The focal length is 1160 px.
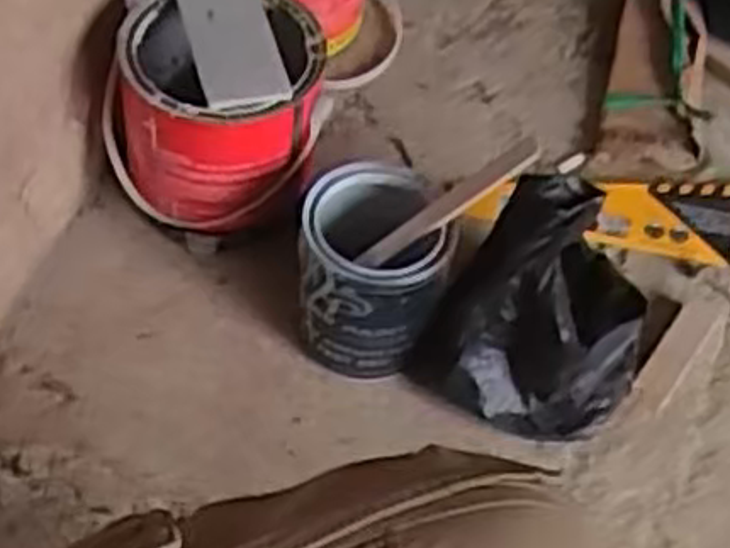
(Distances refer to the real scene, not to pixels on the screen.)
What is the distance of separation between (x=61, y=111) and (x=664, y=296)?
1.609 ft

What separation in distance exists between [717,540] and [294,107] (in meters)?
0.419

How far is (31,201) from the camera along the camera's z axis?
866 millimetres

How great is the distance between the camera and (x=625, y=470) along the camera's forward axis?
33.03 inches

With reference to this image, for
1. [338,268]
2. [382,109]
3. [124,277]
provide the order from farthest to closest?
[382,109] → [124,277] → [338,268]

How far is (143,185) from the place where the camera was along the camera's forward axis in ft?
2.898

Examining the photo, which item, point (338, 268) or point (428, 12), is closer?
point (338, 268)

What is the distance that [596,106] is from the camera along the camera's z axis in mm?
1042

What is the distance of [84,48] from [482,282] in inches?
13.36

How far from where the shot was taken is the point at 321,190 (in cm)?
82.0

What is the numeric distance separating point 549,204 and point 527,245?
3.6cm

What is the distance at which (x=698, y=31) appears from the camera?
3.519ft

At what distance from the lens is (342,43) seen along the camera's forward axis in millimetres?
1083

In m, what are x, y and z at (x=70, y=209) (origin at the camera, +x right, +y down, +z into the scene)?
(-0.236, -0.052, 0.916)

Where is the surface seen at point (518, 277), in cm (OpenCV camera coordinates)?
(10.5, 0.2, 80.1)

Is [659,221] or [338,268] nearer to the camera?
[338,268]

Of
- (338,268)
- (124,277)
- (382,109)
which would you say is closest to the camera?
(338,268)

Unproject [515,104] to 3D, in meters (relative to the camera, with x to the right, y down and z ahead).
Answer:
(0.137, -0.156, 1.063)

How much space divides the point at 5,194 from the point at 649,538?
1.704 ft

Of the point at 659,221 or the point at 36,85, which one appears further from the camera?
the point at 659,221

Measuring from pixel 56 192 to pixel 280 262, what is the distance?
0.606ft

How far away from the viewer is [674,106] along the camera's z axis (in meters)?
1.028

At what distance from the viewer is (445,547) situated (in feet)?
1.390
